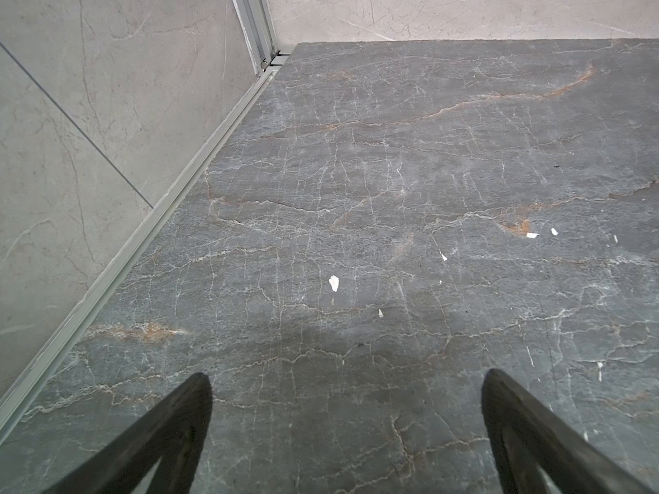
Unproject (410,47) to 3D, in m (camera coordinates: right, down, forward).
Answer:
(0.102, -0.235, 0.335)

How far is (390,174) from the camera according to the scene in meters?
0.219

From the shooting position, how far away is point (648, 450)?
0.109m

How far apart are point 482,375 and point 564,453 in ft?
0.264

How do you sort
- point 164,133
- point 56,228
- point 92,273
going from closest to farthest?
point 56,228 < point 92,273 < point 164,133

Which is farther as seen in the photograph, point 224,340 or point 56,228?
point 56,228

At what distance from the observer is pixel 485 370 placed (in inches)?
5.31

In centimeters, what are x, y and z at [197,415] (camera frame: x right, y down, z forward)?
(-4.2, 5.1, 9.4)

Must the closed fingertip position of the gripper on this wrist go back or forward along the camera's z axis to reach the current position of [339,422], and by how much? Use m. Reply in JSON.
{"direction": "forward", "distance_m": 0.040}

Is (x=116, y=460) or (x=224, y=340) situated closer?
(x=116, y=460)

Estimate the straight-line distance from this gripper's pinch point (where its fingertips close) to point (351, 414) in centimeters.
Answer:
5.0

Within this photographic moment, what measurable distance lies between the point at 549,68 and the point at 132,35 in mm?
409

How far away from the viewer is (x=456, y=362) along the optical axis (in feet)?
0.457

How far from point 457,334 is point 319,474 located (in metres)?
0.091

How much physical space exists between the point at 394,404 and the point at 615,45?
40.5cm

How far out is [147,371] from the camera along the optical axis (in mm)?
167

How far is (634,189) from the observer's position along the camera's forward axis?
0.568 feet

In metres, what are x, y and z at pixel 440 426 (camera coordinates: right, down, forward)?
(0.052, 0.077, 0.127)

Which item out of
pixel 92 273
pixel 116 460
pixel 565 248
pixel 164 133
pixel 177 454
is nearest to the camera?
pixel 116 460

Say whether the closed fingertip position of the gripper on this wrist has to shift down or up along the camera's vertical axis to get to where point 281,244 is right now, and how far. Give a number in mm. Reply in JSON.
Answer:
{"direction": "up", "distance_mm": 50}

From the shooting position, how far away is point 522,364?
0.133m

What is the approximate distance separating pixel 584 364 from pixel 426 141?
0.178 metres

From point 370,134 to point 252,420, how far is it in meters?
0.221

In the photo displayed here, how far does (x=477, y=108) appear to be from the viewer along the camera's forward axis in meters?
0.246

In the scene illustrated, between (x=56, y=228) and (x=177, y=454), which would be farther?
(x=56, y=228)

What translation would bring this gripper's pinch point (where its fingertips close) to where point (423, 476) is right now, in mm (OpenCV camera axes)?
(35, 44, 24)

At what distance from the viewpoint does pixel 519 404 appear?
74mm
